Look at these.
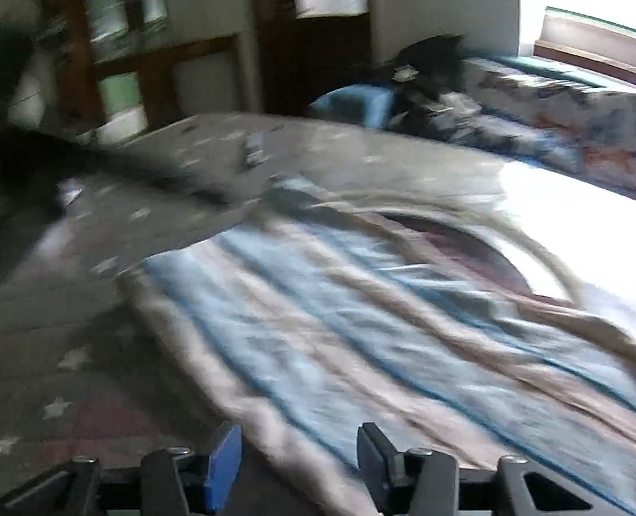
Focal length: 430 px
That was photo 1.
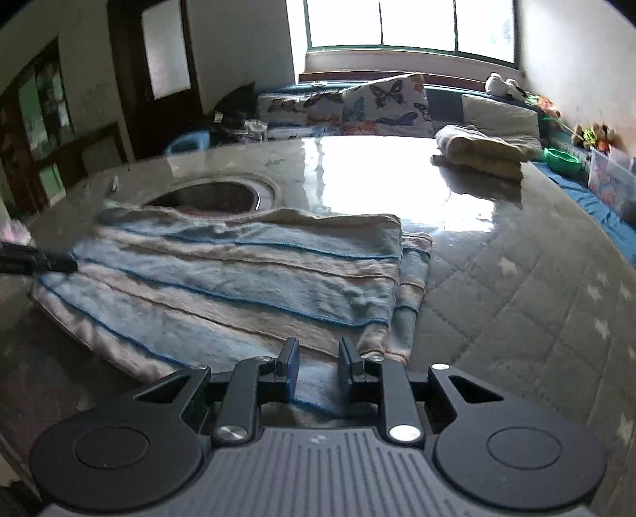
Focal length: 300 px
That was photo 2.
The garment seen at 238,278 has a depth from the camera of 8.8 inches.
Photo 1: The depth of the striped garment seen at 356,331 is 10.5 inches.
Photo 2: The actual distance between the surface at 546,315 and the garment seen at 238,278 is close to 9.8 inches.
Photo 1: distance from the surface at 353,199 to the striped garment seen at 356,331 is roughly 8.1 inches
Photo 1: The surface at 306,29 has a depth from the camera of 99.5 inches.
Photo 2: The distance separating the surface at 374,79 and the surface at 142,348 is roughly 97.2 inches.
